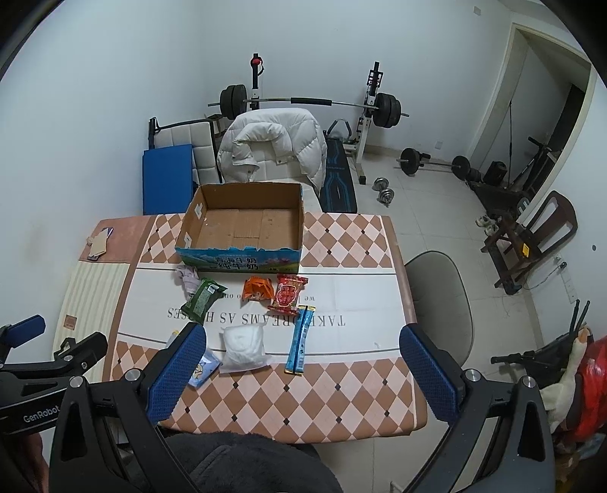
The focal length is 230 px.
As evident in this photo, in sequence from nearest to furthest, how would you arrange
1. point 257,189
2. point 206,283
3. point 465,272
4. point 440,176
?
point 206,283 → point 257,189 → point 465,272 → point 440,176

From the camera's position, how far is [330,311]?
56.9cm

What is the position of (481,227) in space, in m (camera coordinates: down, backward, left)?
(-0.298, -1.766, -1.753)

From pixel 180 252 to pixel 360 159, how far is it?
1.925 m

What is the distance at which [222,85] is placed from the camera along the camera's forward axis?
1.562 meters

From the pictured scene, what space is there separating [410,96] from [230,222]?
2.126 meters

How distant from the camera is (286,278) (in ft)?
1.957

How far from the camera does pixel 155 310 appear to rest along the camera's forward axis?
0.542 metres

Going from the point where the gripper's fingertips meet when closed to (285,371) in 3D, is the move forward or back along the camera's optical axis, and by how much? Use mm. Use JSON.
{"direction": "forward", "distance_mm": 355}

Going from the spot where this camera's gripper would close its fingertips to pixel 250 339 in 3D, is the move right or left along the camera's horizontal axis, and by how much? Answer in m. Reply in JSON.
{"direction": "left", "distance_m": 0.113}

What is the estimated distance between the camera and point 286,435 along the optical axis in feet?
1.325

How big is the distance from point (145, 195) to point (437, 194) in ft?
7.781

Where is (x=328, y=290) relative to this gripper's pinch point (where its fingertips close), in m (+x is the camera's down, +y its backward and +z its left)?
(0.046, -0.472, -0.073)

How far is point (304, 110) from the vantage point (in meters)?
1.031

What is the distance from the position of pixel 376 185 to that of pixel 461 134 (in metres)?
1.371

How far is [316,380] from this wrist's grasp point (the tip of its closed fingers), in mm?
421

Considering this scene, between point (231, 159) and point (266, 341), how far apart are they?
3.097ft

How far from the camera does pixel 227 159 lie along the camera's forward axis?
43.39 inches

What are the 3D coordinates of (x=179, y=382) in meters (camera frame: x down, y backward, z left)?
(0.054, -0.083, 0.053)

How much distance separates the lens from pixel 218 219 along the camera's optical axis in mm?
713

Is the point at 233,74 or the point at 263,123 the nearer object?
the point at 263,123

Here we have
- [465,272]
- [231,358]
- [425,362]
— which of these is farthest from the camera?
[465,272]

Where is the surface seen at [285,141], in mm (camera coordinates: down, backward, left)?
(-595, -1092, 73)

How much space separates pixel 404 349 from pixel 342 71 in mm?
2199

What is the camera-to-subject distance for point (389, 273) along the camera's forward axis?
637 millimetres
